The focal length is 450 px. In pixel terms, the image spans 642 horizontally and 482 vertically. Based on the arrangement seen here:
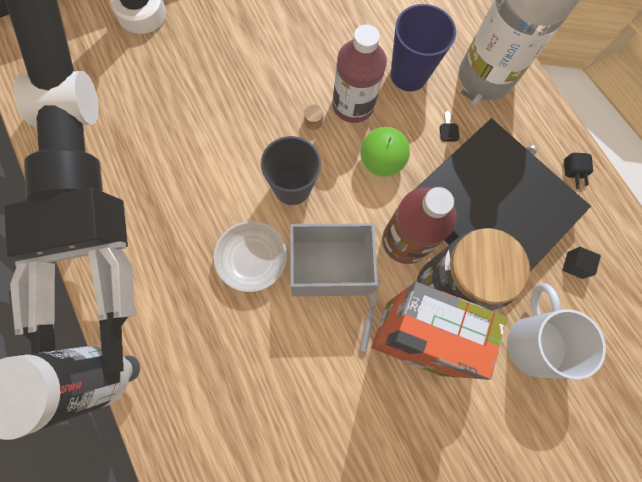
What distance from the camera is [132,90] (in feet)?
2.171

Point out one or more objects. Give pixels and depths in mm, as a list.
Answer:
- box (507, 192): 596 mm
- bottle (419, 224): 493 mm
- cup (291, 168): 628 mm

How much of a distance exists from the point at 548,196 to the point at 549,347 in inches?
7.82

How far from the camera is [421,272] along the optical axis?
582 mm

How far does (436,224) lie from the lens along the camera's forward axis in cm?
48.8

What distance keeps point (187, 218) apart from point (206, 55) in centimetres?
26.0

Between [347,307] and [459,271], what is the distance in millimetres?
180

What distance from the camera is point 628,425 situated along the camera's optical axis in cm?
56.4

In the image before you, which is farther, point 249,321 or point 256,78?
point 256,78

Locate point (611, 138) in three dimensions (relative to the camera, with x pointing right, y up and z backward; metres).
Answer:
(1.108, 0.392, -1.717)

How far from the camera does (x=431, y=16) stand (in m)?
0.617

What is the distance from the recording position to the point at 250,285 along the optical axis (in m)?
0.581

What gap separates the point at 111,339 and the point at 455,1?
70.5 cm

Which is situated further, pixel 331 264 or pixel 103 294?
pixel 331 264

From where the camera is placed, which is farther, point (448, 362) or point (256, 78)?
point (256, 78)

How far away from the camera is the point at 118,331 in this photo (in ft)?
1.463

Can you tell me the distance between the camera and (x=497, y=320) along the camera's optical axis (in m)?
0.434

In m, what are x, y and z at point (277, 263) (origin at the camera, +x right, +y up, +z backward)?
(-0.057, -0.030, -0.591)
